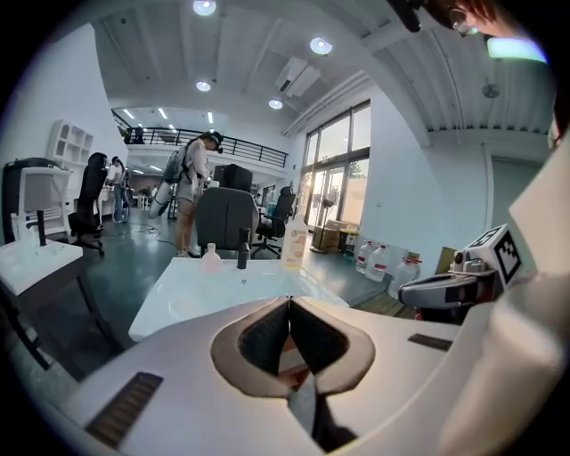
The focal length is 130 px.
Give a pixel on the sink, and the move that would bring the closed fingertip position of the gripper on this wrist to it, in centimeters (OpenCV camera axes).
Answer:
(206, 290), offset (-27.3, 15.2, 27.4)

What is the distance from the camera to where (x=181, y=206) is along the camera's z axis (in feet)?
3.92

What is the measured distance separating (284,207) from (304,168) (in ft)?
13.17

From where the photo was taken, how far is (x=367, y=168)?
2971mm

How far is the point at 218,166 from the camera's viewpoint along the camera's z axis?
1.64 m

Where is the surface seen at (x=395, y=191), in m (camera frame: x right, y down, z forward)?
(2.095, -0.725, 2.129)

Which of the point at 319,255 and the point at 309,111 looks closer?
the point at 319,255

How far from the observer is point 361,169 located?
3141 millimetres

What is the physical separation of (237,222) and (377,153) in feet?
10.73

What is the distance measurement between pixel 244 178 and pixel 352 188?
9.593 ft

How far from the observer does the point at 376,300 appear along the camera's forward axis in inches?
52.97

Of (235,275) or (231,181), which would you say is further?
(231,181)

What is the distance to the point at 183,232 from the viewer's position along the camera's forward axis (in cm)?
131.5

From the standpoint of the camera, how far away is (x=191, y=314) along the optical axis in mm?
267

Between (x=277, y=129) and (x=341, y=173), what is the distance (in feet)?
13.75

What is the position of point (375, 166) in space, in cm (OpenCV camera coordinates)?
(195.9, -136.7, 251.9)

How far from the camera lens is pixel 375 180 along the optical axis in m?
2.53

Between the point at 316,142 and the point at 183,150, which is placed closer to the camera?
the point at 183,150
